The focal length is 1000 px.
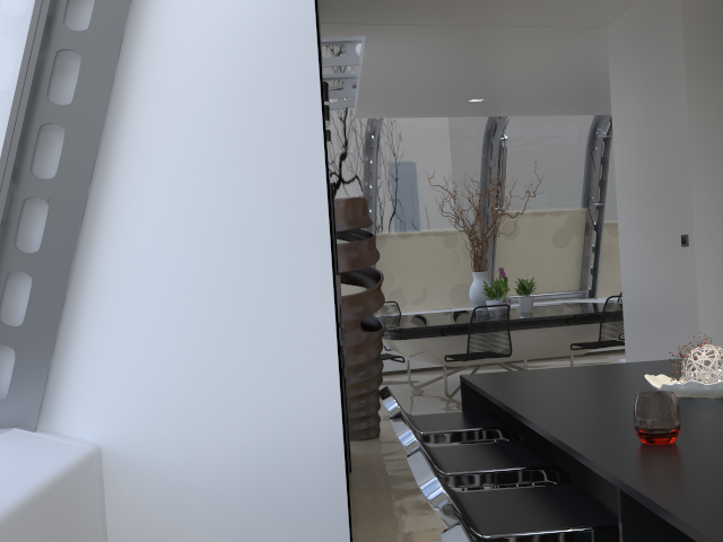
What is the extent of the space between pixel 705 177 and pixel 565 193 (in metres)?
7.30

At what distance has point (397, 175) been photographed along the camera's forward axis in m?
12.2

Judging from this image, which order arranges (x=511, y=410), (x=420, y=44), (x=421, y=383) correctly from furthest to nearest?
(x=421, y=383)
(x=420, y=44)
(x=511, y=410)

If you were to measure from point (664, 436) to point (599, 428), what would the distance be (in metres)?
0.28

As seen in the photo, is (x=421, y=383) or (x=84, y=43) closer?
(x=84, y=43)

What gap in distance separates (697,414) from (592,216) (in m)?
10.8

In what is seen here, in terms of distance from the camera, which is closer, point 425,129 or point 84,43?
point 84,43

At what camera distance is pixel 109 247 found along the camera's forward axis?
13.4ft

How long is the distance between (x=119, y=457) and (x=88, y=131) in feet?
4.29

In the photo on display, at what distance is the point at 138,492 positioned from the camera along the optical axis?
160 inches

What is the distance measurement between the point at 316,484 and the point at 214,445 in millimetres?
449

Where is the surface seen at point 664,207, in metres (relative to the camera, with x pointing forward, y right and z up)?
(6.17, 1.88, 0.40)

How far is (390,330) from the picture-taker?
865 cm

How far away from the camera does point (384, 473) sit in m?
6.20

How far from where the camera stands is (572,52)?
7962 mm

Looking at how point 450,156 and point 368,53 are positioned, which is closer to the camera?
point 368,53

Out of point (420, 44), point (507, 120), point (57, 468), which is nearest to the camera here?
point (57, 468)

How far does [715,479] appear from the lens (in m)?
1.70

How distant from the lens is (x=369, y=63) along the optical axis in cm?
796

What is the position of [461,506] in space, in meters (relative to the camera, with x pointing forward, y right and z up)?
(2.07, 0.21, -0.49)

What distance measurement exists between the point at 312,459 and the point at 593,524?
2.31 m

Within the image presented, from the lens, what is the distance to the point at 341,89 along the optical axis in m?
10.8

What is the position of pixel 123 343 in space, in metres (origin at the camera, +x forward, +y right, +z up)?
(4.07, -0.96, -0.30)
